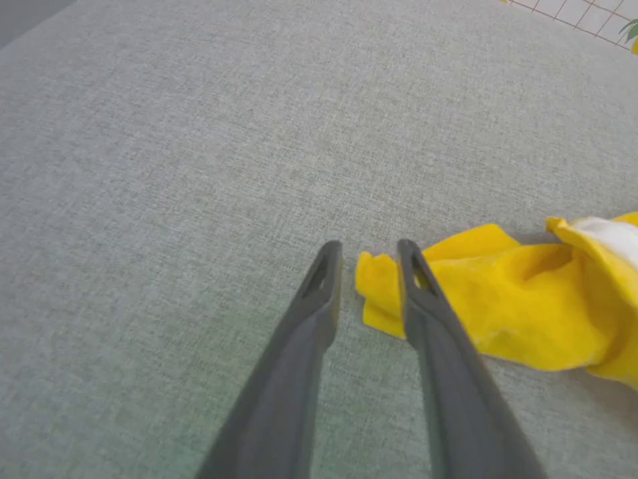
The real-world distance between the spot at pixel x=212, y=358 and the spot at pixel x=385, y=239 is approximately 8.1 cm.
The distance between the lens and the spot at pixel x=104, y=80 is 18.3 cm.
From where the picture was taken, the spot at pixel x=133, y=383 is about 11.8 cm away.
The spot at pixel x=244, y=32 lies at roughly 20.6 cm from the camera.
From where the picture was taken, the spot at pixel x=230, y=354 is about 12.2 cm away.
